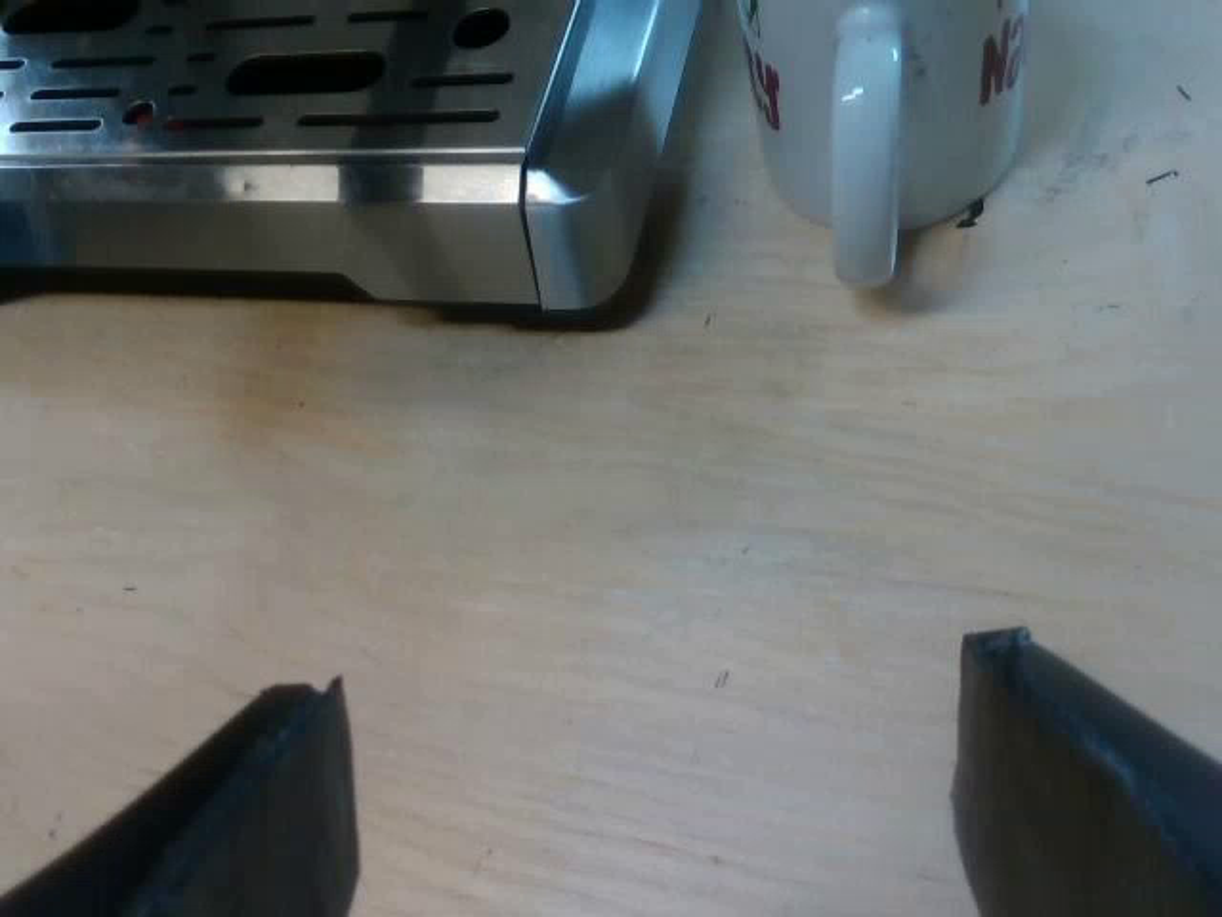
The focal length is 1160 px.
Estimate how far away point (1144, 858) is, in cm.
7.9
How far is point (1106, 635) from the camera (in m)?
0.285
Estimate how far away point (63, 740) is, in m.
0.330
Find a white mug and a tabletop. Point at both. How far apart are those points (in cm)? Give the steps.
White mug: pixel (936, 115), depth ~ 32.2 cm
Tabletop: pixel (671, 518), depth ~ 32.7 cm
Difference across the image ~ 13.3 cm
Depth difference = 32.7 - 32.2 = 0.5 cm
Distance = sqrt(difference across the image**2 + depth difference**2) = sqrt(13.3**2 + 0.5**2) = 13.3 cm
